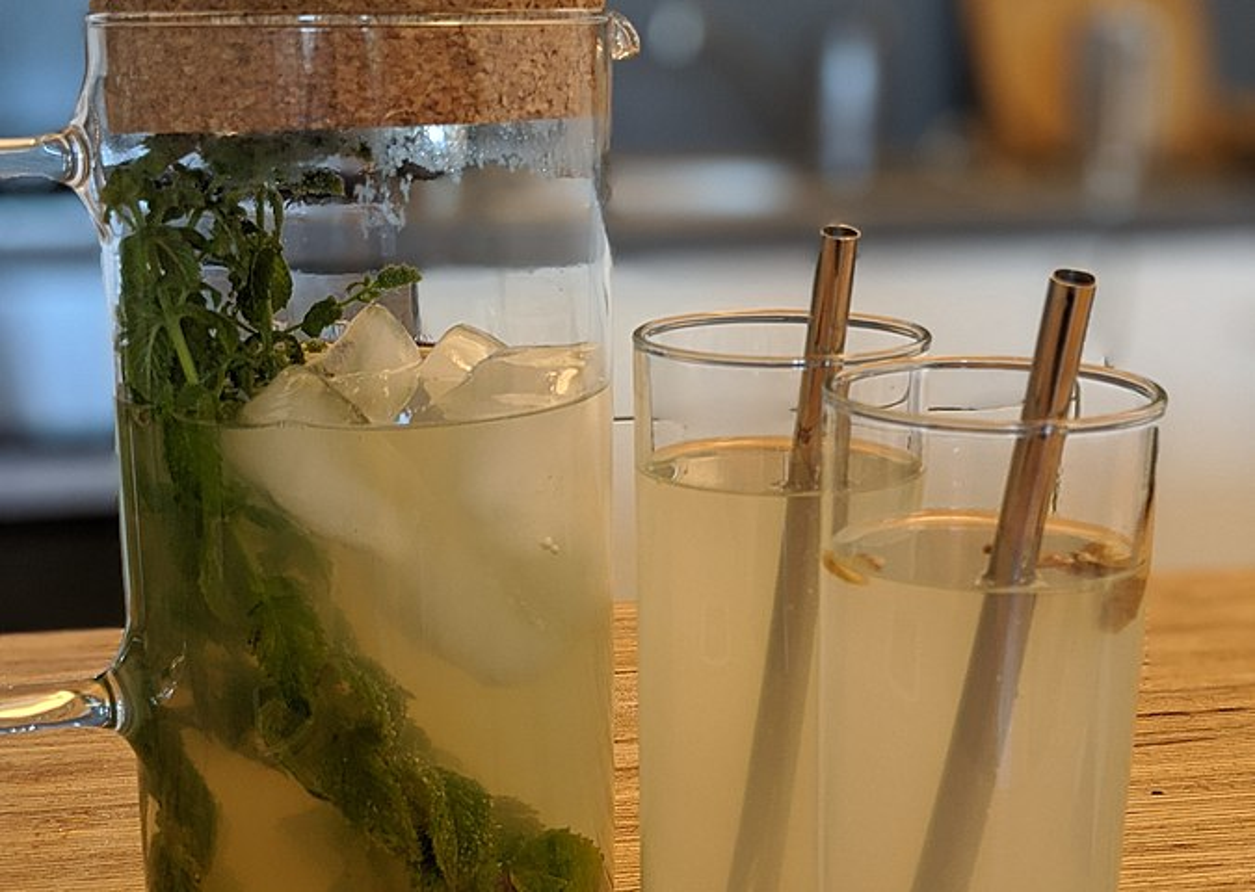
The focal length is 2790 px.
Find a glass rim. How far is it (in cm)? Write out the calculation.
Position in the image: (341, 19)
Endpoints: (88, 19), (612, 19)
Span in pixels = 612 - 88 = 524 px
Real span ~ 10.0 cm
Distance = focal length * real span / span in pixels = 2790 * 10.0 / 524 = 53.2 cm
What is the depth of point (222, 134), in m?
0.535
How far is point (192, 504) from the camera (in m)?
0.551
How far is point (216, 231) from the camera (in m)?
0.539
